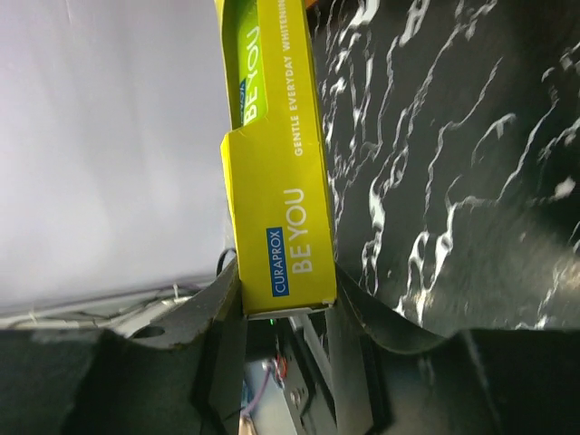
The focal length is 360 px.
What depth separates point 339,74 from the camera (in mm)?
273

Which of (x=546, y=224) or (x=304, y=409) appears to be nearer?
(x=546, y=224)

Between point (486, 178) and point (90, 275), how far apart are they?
730mm

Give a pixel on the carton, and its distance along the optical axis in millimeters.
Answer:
(276, 181), 118 millimeters

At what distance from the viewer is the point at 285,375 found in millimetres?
454

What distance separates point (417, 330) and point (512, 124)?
11.9 centimetres

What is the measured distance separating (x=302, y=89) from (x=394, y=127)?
0.115 meters

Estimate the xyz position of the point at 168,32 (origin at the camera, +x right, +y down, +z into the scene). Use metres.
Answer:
(-0.166, -0.251, 0.466)

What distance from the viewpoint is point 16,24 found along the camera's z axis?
0.410 metres

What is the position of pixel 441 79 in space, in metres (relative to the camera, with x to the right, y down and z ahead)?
(0.077, -0.073, 0.182)

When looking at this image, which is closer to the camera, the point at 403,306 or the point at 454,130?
the point at 454,130

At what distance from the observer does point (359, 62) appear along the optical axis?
0.247 m

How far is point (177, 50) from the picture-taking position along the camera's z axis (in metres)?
0.485

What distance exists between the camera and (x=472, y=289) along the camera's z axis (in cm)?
17.7

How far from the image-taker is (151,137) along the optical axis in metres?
0.555

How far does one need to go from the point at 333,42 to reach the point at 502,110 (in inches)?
6.52

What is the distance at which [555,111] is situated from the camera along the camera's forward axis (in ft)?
0.436

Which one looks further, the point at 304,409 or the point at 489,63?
the point at 304,409
